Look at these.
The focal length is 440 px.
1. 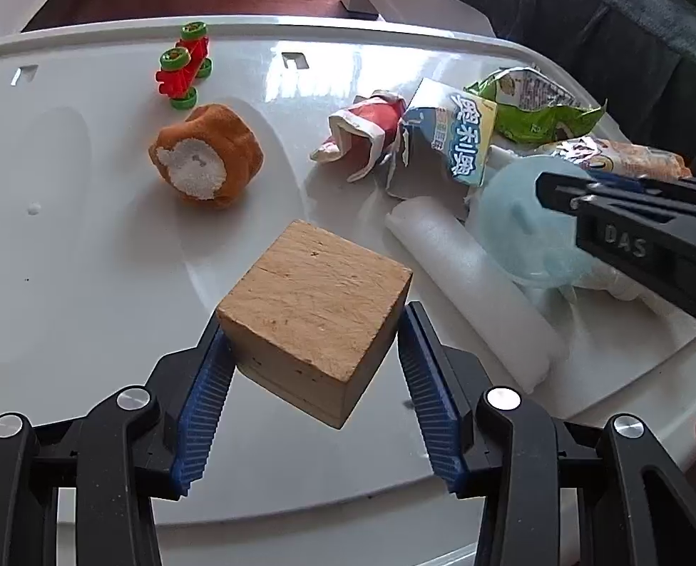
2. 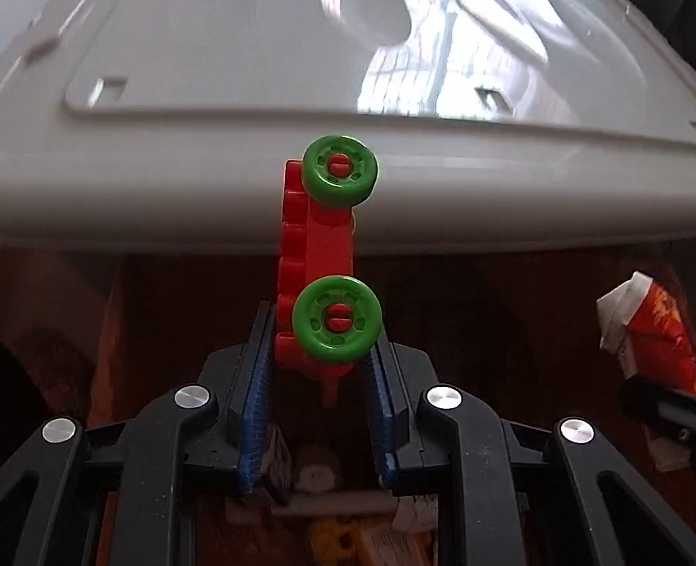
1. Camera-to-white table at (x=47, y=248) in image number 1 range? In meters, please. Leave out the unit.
0.180
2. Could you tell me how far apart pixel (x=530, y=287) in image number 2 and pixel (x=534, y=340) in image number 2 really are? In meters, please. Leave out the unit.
0.056
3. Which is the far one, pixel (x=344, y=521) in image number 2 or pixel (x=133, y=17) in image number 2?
pixel (x=344, y=521) in image number 2
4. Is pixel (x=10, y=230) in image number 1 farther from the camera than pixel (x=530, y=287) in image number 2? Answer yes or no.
no
